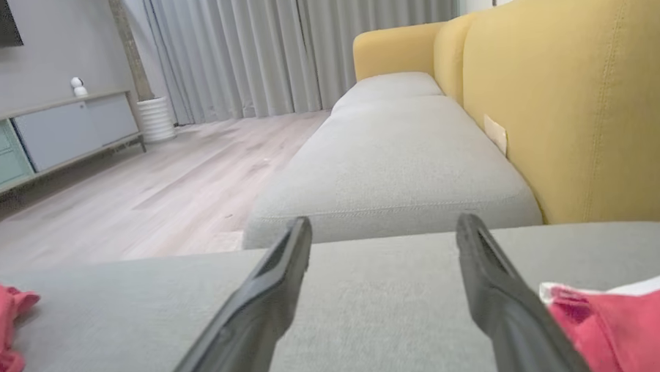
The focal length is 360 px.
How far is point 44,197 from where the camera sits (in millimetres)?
2315

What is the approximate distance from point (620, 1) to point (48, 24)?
347.4cm

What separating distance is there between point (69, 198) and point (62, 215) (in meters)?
0.29

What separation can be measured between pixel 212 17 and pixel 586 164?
3896 millimetres

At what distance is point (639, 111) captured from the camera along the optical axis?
434mm

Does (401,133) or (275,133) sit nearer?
(401,133)

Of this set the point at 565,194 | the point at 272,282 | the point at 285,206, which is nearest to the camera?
the point at 272,282

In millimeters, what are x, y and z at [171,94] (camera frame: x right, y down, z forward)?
(-1658, -961, 4070)

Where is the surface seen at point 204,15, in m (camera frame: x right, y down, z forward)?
(-1.209, -1.647, 3.720)

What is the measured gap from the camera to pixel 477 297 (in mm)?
80

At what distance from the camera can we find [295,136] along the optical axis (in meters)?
2.83

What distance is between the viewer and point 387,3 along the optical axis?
3391 mm

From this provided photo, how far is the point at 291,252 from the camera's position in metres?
0.10

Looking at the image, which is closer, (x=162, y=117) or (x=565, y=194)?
(x=565, y=194)

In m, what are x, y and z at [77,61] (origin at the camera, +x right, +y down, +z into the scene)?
(-1.929, -0.954, 3.018)

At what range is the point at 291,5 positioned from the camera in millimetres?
3542

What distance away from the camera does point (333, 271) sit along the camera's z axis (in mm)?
394

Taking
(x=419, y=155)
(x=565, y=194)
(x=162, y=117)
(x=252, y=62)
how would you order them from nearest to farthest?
(x=565, y=194) < (x=419, y=155) < (x=162, y=117) < (x=252, y=62)

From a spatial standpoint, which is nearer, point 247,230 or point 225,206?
point 247,230

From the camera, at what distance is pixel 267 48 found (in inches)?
146.59

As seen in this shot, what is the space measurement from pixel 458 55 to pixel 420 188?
1120mm

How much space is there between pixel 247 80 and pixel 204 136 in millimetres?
856

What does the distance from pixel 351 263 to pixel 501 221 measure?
32.8 cm
